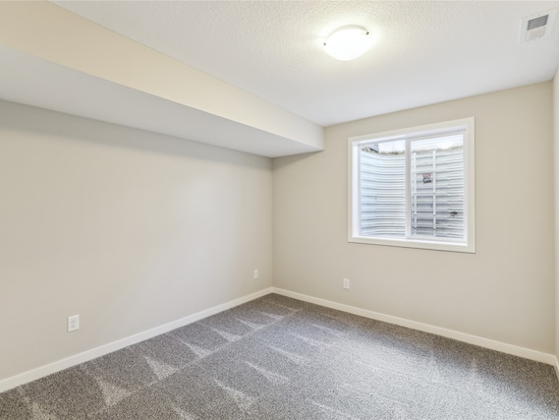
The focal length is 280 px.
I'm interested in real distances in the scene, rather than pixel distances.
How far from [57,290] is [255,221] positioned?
2302 mm

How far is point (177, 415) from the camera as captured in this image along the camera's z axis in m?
1.79

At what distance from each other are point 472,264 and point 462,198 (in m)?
0.67

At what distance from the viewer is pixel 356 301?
3.42 metres

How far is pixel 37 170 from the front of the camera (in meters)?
2.16

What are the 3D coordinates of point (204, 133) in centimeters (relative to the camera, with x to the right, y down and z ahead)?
(-75, -77, 286)

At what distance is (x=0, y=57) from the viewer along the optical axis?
147 centimetres

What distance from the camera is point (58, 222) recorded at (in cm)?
227

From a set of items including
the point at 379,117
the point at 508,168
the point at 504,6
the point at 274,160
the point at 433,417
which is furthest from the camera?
the point at 274,160

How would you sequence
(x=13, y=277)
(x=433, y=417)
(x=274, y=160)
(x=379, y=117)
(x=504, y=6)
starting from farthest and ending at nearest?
(x=274, y=160) > (x=379, y=117) > (x=13, y=277) > (x=433, y=417) > (x=504, y=6)

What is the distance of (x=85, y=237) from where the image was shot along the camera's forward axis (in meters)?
2.41

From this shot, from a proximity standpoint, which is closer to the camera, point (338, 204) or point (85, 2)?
point (85, 2)

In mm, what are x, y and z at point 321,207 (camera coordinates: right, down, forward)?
(560, -40, 3712)

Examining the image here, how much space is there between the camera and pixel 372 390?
2.01 meters

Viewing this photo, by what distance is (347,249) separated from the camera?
3.49m

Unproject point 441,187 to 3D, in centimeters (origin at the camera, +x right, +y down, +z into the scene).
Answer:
(173, -24, 298)

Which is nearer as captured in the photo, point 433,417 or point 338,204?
point 433,417

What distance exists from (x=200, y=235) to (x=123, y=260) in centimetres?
86

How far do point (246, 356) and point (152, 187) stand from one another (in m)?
1.84

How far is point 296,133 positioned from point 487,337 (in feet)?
8.99

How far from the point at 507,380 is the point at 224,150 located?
11.4 feet

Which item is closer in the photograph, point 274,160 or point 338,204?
point 338,204

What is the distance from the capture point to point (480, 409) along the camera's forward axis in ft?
5.93
